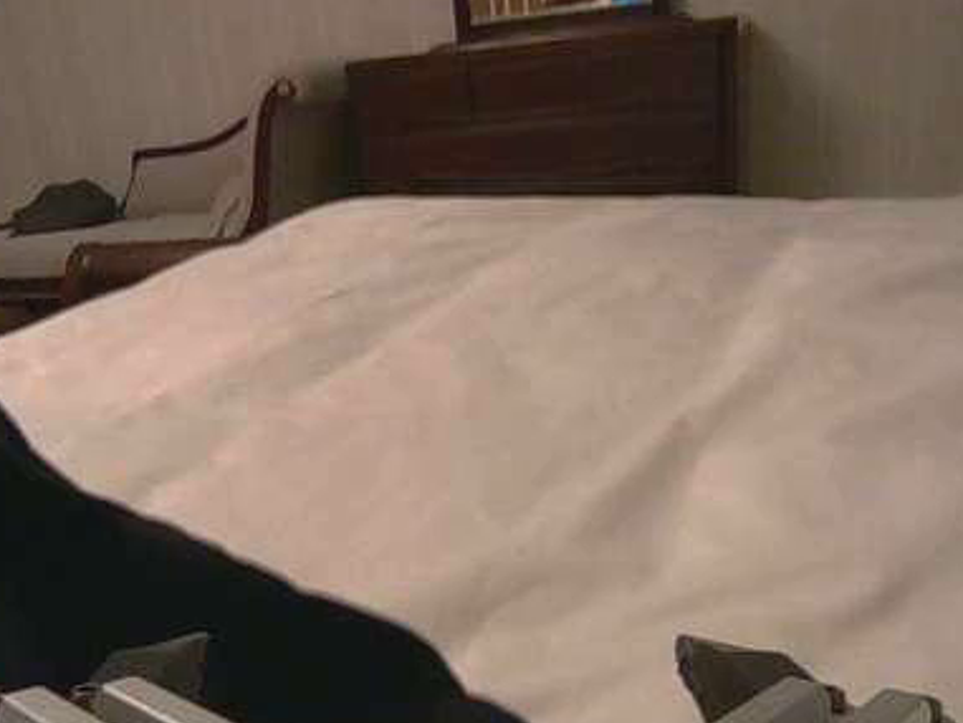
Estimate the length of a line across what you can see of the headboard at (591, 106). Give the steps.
True size ≈ 110.4 cm
Edges: (352, 106), (734, 106)
Size in the image = 734 - 352 = 382 px
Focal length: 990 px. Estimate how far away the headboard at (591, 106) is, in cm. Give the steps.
Depth = focal length × true size / size in the image = 990 × 110.4 / 382 = 286.1 cm
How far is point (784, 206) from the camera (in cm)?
128.9
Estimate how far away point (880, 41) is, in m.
2.832
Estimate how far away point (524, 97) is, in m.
2.806
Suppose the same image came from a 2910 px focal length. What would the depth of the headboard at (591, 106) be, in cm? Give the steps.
Depth = focal length × true size / size in the image = 2910 × 110.4 / 382 = 841.0 cm
